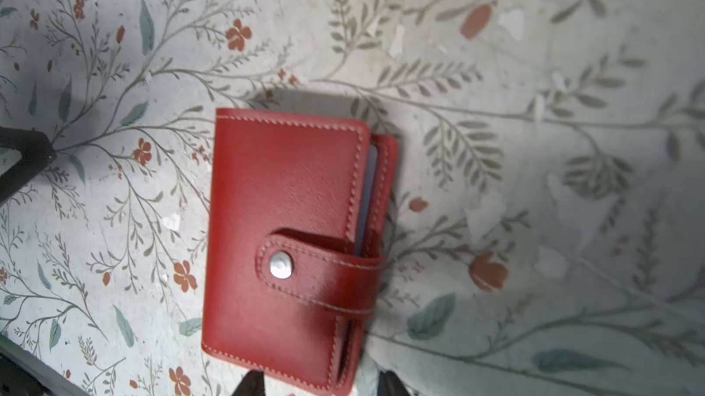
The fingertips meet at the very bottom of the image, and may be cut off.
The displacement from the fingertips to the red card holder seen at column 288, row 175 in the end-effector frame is 11 millimetres to the left, 51 millimetres up and 46 millimetres forward.
